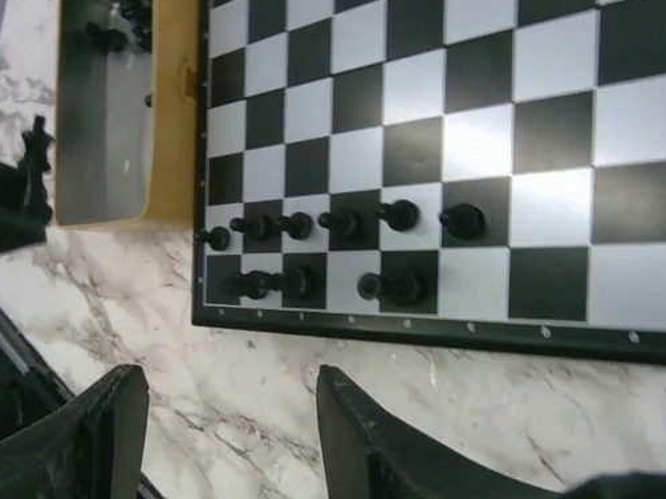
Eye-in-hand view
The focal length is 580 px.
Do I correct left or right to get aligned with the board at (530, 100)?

right

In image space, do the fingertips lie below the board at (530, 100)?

yes

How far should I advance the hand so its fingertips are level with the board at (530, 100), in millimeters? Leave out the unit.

143

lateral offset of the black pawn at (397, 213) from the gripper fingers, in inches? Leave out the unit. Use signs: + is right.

+3.0

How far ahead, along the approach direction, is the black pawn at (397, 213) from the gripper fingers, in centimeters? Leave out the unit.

13.2

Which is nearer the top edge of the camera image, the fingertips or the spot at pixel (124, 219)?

the spot at pixel (124, 219)

